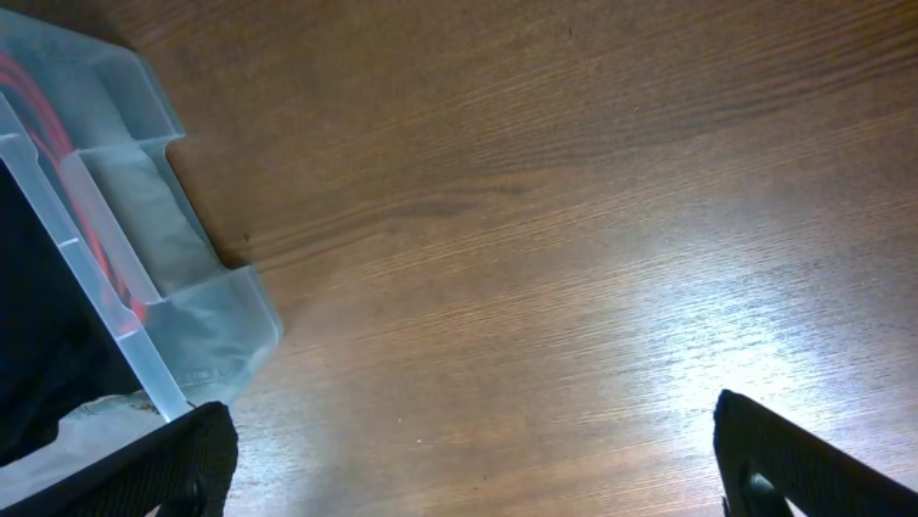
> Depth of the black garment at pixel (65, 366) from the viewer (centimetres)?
about 31.3 centimetres
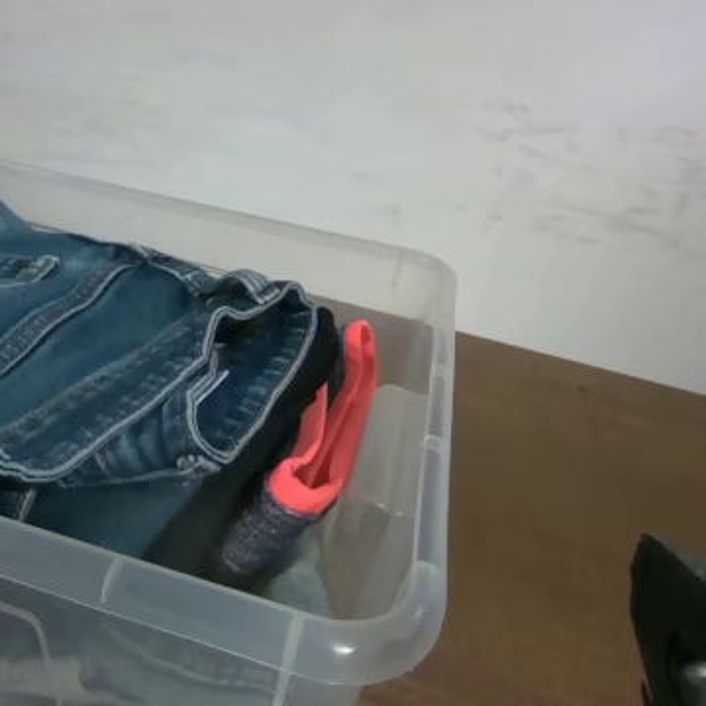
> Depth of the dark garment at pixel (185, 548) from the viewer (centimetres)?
about 22.3 centimetres
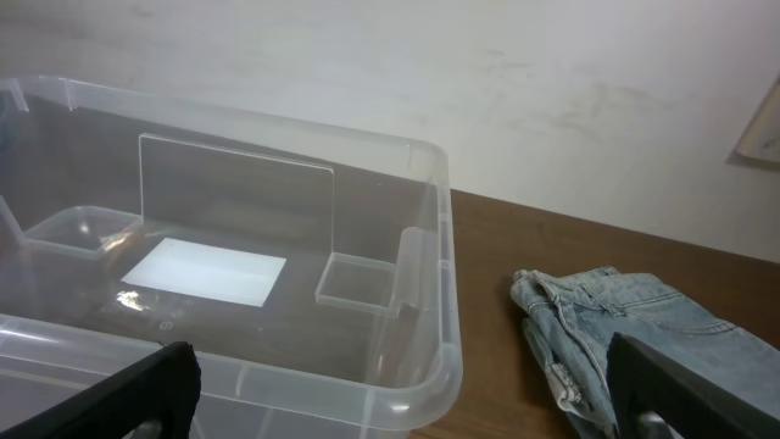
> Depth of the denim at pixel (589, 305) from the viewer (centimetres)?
about 35.3 centimetres
